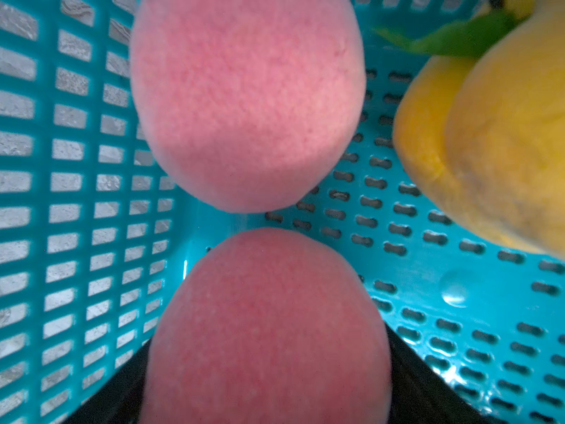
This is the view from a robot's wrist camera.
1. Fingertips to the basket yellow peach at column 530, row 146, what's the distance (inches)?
3.6 inches
